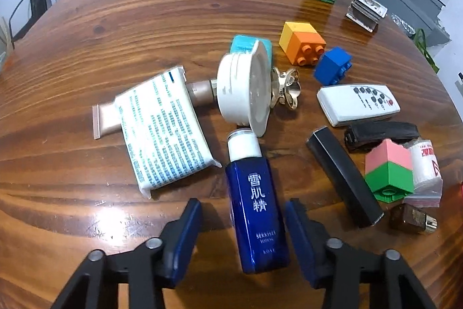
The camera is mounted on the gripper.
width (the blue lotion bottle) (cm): 3
